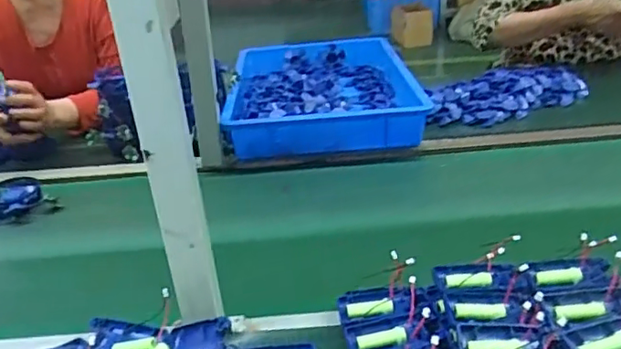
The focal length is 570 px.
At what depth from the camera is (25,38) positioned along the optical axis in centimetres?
113.3

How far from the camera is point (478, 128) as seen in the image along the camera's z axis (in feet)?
3.492

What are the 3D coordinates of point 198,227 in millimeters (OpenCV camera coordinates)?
(-108, 51, 549)

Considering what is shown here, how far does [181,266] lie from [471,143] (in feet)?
2.038

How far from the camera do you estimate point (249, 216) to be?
1030 millimetres

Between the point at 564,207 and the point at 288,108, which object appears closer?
the point at 564,207

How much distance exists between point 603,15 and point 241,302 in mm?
976

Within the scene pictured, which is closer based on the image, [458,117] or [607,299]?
[607,299]

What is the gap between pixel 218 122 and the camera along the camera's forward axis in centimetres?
94.3

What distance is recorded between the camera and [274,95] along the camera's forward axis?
106.6 cm

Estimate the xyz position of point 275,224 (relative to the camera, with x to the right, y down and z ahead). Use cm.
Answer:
(-6.4, 9.1, 103.9)

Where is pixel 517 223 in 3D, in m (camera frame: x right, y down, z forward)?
(0.343, 0.081, 0.942)

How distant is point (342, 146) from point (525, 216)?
12.88 inches

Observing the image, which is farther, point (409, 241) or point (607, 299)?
point (409, 241)

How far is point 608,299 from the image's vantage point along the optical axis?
56.4 centimetres

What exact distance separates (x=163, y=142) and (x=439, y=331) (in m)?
0.321

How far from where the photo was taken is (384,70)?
130.4cm

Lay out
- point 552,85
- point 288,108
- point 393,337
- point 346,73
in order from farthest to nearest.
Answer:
point 346,73 → point 552,85 → point 288,108 → point 393,337

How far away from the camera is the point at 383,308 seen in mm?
598

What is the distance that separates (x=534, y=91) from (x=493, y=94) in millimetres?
87

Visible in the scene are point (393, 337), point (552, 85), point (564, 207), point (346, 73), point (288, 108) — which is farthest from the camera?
point (346, 73)

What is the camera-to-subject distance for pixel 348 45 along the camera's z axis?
4.481 ft

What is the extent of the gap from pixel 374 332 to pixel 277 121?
1.620 ft
